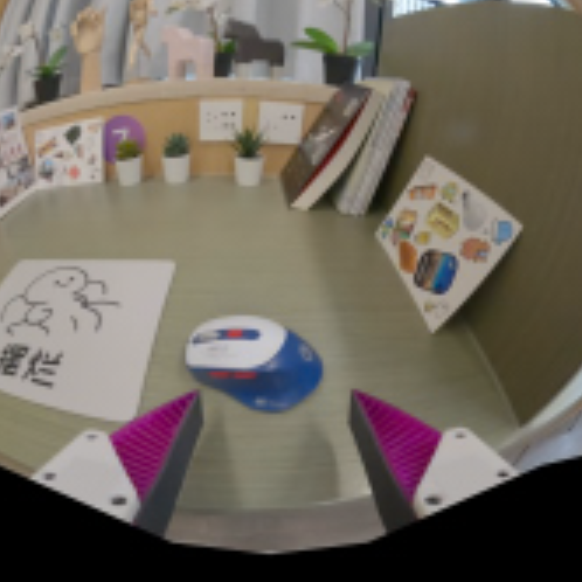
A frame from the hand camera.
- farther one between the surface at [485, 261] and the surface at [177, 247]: the surface at [177, 247]
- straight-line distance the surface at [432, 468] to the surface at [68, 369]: 11 inches
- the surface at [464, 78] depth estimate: 10 inches
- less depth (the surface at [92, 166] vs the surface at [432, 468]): the surface at [432, 468]
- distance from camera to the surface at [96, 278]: 12 inches
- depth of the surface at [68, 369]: 8 inches
